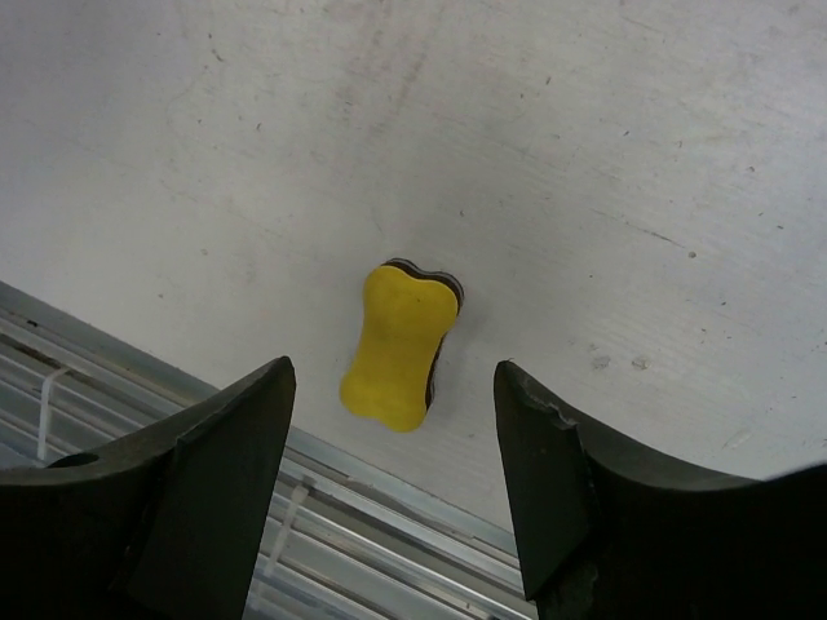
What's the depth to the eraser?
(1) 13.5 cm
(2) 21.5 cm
(2) 21.5 cm
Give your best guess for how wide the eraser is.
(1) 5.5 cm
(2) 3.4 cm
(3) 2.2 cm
(2) 3.4 cm
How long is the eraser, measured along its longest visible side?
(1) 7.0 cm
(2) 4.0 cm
(1) 7.0 cm
